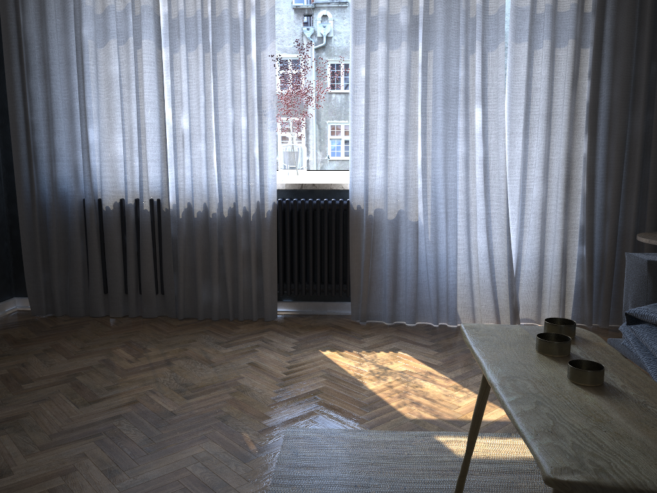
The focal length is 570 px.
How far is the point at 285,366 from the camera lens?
271 centimetres

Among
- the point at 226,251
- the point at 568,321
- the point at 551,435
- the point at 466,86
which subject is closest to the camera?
the point at 551,435

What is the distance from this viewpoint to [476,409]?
1.40 m

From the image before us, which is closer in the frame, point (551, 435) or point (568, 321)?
point (551, 435)

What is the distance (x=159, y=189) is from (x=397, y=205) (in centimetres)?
144

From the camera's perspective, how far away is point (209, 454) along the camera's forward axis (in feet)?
6.20

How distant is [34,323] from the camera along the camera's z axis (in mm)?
3447

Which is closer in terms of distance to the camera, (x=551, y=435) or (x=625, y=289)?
(x=551, y=435)

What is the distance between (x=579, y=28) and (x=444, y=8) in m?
0.75

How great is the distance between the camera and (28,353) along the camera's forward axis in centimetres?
290

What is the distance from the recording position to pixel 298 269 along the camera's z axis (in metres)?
3.52

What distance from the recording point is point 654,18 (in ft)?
10.1

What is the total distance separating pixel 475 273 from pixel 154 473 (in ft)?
7.08

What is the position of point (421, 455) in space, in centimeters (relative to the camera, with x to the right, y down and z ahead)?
(31, 66, 187)

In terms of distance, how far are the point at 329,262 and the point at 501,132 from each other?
1287 millimetres

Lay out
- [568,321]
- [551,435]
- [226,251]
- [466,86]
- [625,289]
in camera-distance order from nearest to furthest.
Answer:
[551,435] → [568,321] → [625,289] → [466,86] → [226,251]

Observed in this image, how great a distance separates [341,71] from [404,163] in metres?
0.80

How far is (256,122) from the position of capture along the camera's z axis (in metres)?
3.35

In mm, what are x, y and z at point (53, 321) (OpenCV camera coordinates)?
(-1686, 403, 3489)

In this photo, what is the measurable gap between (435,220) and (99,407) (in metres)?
2.04

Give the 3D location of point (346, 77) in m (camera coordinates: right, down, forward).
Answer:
(0.12, -1.14, 3.64)

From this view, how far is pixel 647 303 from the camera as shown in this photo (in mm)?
2211

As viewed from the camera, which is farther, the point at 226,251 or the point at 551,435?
the point at 226,251
